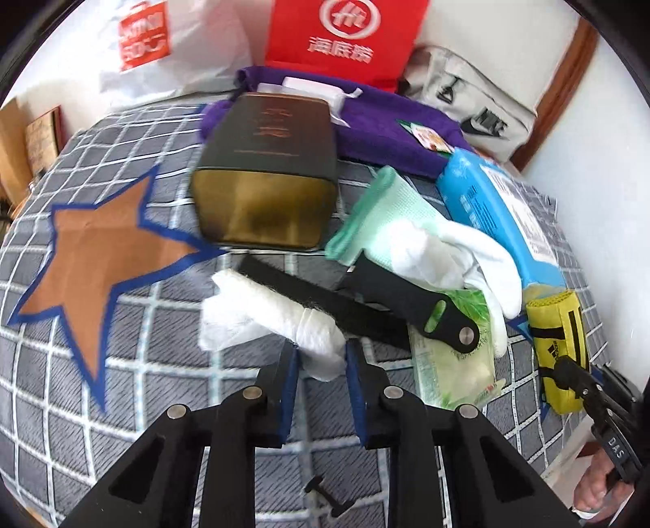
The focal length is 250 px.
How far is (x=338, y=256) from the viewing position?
0.509ft

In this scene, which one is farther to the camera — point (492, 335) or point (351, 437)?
point (492, 335)

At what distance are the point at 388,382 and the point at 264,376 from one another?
0.046 m

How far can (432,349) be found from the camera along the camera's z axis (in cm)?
12.7

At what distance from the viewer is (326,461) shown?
0.104 m

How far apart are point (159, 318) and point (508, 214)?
0.263m

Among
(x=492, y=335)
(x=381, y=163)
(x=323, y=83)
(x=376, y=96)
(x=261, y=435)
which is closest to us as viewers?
(x=261, y=435)

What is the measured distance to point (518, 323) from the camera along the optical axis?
0.592ft

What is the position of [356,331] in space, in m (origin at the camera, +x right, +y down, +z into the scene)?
(0.021, 0.029, 0.144)

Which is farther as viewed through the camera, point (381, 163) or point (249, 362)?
point (381, 163)

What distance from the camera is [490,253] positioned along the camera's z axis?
0.450 feet

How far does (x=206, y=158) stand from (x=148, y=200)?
0.092 meters

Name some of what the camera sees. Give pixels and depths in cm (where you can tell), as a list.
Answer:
- rolled white cloth [276,316]: 11.4 cm
- checked bedspread [121,406]

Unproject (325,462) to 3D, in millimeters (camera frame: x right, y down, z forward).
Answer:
(2, 91, 103)

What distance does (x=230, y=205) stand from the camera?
0.126 m

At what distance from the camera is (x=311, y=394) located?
0.393 feet

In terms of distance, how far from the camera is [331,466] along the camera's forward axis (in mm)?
103

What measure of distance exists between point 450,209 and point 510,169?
1.394 ft
